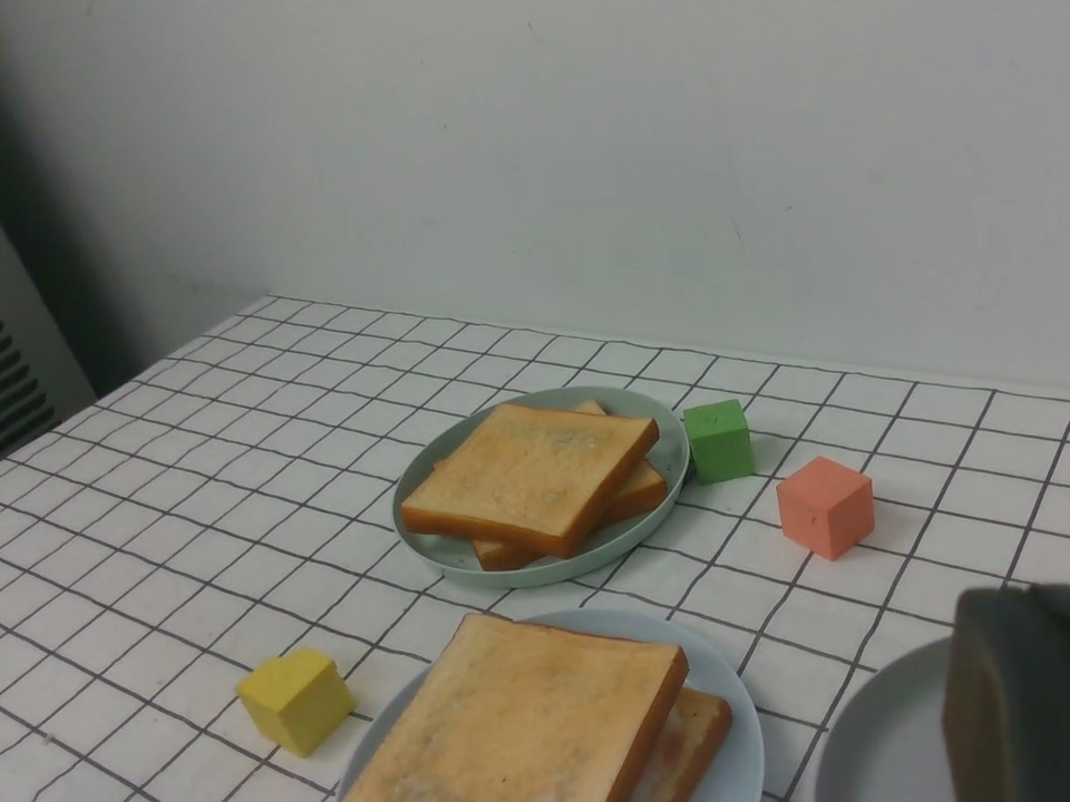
A vertical line sweeps across the photo from left to right. Which does it reach last, the yellow block at pixel (298, 700) or the pink cube at pixel (827, 491)? the pink cube
Exchanging the pink cube at pixel (827, 491) with the yellow block at pixel (298, 700), does the yellow block at pixel (298, 700) travel toward the image's right or left side? right
With 12 o'clock as straight ahead, which is closer to the direction of the grey plate at pixel (882, 761) for a viewer in front of the camera looking back at it: 9 o'clock or 3 o'clock? 9 o'clock
